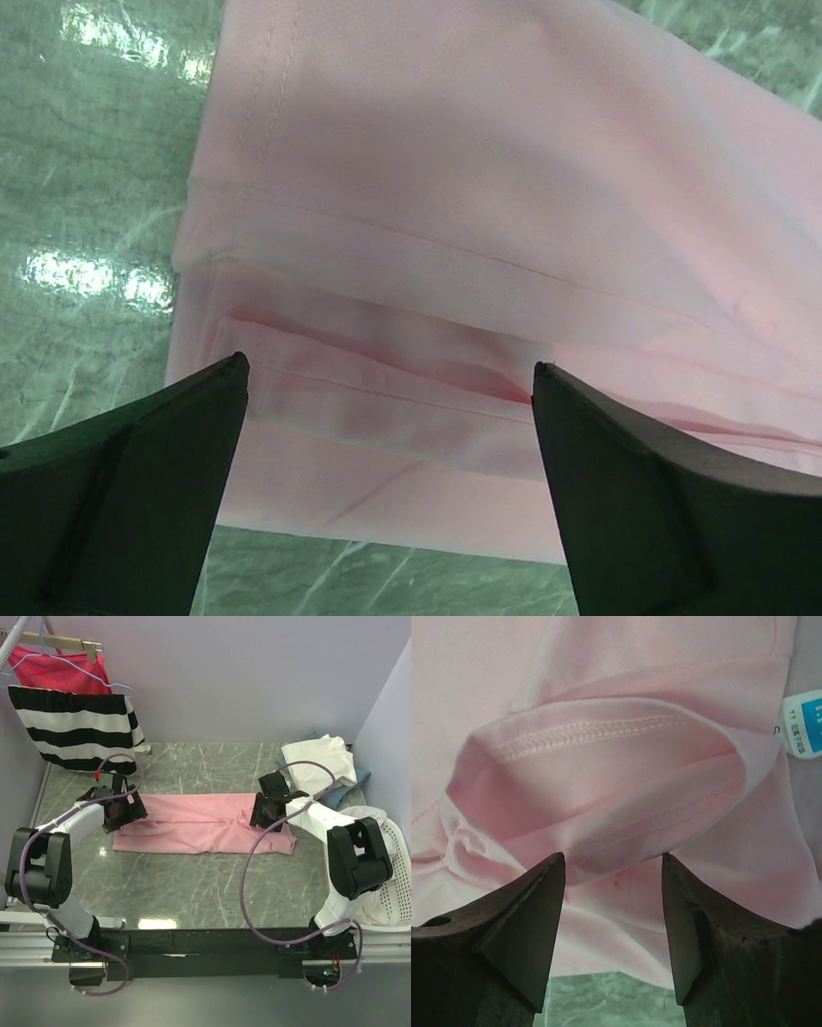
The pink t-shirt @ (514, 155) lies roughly 0.088 metres from the fingertips.
